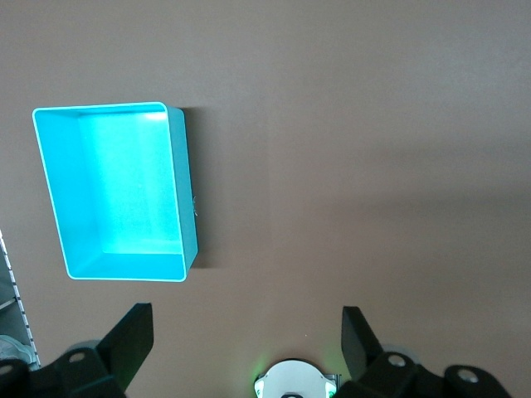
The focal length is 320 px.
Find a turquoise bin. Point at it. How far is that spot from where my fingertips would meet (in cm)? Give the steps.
Where the fingertips would meet: pixel (247, 324), depth ≈ 16.4 cm
Turquoise bin: pixel (114, 159), depth ≈ 65.3 cm
Forward = object depth − fingertip depth = 65.3 − 16.4 = 48.9 cm
Right of the fingertips ≈ -30.2 cm
Down from the fingertips ≈ -15.0 cm
Total distance = √(forward² + right² + down²) = √(48.9² + (-30.2)² + (-15.0)²) = 59.4 cm
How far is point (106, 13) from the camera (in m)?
0.58
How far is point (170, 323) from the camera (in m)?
0.74
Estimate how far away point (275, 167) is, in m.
0.62
